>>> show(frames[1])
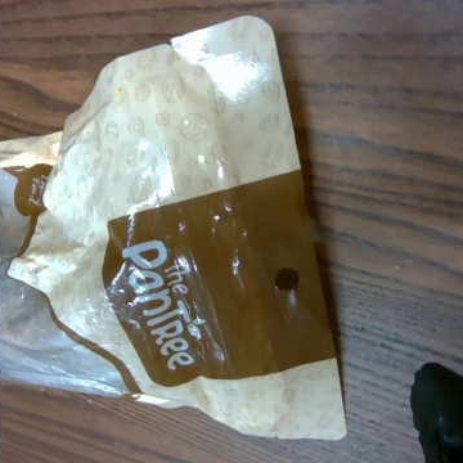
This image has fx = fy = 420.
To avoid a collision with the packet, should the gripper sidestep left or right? Right.
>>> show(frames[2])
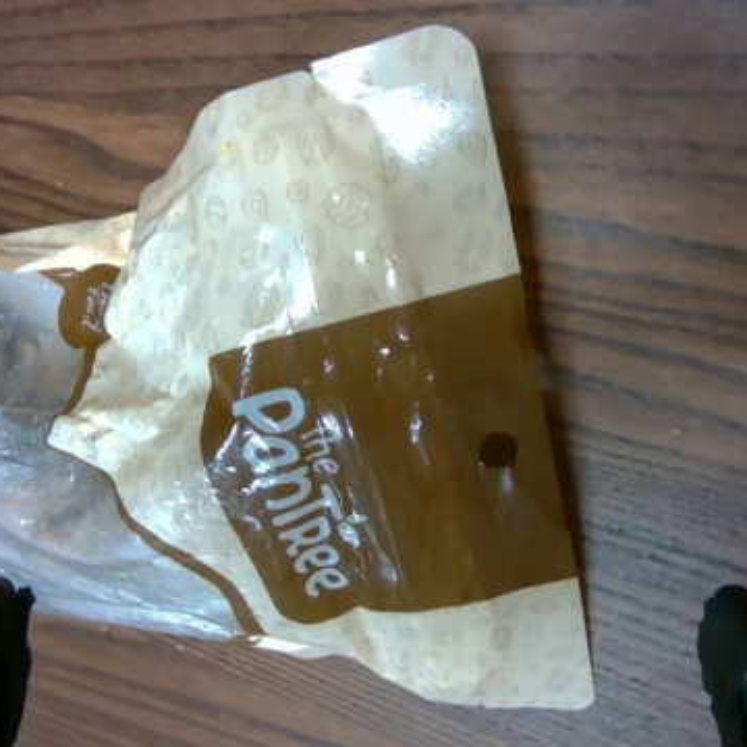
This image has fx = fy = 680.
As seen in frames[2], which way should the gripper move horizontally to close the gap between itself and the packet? Left.
